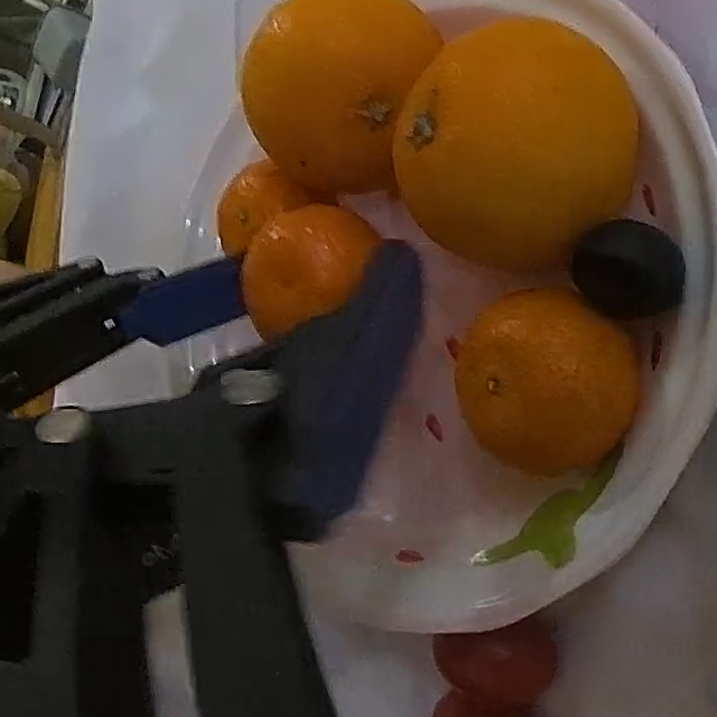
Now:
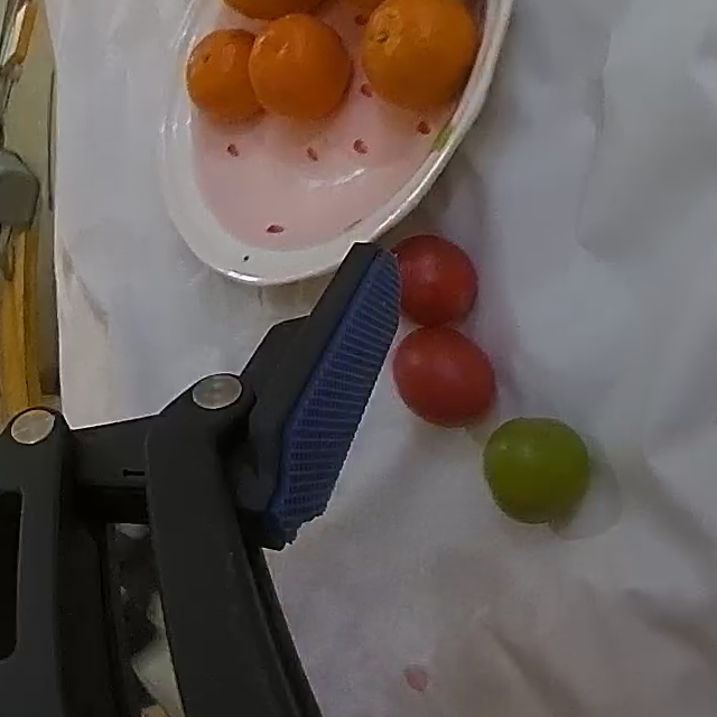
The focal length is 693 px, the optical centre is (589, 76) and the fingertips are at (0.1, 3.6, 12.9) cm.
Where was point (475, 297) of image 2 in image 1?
[553, 678]
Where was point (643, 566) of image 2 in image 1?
out of view
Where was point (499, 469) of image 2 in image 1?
out of view
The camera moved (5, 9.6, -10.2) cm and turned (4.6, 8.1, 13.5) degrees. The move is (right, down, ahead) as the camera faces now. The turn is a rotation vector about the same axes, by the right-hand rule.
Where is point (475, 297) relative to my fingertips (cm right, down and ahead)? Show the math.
In image 1: (553, 678)
Lens distortion: too large to triangulate
Estimated depth: about 21.8 cm
Right of the camera: about -3.7 cm
Down from the camera: about 7.3 cm
From the fingertips = (right, down, depth) - fingertips = (-3.7, 7.3, 21.8) - (0.1, 3.6, 12.9) = (-3.8, 3.7, 8.9) cm
Between the fingers? no
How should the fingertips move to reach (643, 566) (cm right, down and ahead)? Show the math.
In image 1: out of view, so can't triangulate
Estimated depth: about 14.9 cm
Right of the camera: about 1.4 cm
Down from the camera: about 12.9 cm
From the fingertips = (right, down, depth) - fingertips = (1.4, 12.9, 14.9) - (0.1, 3.6, 12.9) = (1.3, 9.3, 2.0) cm
Between the fingers? no
